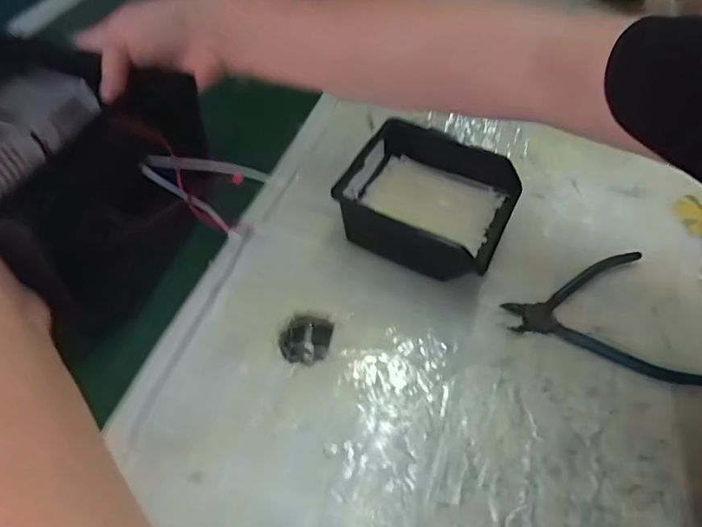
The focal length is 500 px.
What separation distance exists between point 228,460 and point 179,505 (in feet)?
0.124

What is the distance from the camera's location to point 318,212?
479mm

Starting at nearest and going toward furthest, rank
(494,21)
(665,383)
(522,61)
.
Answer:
(494,21)
(522,61)
(665,383)

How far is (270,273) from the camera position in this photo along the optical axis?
1.348 ft

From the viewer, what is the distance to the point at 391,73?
0.388 meters

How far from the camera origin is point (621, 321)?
413 mm

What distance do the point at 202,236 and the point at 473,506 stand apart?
0.295 meters

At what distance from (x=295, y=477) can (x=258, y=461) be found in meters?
0.026

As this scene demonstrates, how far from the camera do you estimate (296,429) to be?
34.2 cm

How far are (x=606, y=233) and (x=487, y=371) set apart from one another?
7.70 inches

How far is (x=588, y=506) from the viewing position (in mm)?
324

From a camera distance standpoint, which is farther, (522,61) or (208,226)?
(208,226)

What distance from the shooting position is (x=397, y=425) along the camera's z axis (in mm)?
346

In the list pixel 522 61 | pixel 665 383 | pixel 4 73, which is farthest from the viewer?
pixel 4 73

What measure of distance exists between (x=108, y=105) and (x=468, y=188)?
0.315 metres

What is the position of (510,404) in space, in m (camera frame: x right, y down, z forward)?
(0.114, 0.101, 0.363)

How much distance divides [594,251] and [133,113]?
42.0 centimetres

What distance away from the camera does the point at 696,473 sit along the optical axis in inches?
13.36

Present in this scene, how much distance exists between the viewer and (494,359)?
1.268 feet

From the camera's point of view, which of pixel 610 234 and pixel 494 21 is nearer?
pixel 494 21

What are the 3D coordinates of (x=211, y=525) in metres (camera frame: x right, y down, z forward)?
(-0.085, 0.159, 0.304)

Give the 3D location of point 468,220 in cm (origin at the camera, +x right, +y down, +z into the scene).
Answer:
(9.9, -3.6, 43.0)
